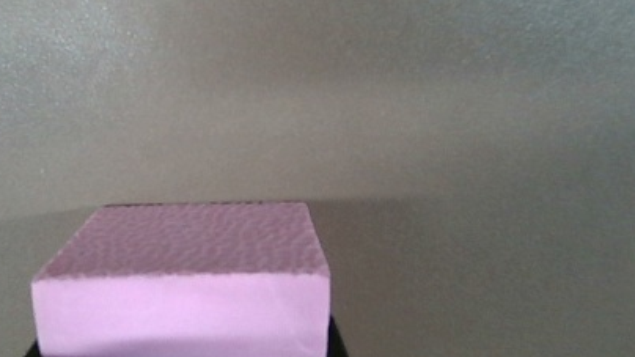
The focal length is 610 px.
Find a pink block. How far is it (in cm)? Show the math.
Pixel: (184, 312)
Edges: (42, 354), (324, 349)
Apparent size = √((324 − 42)² + (354 − 349)²) = 282 px
True size ≈ 5.9 cm
Depth = focal length × true size / apparent size = 610 × 5.9 / 282 = 12.8 cm
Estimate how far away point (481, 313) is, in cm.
18.0
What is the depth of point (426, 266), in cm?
17.9
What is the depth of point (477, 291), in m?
0.18
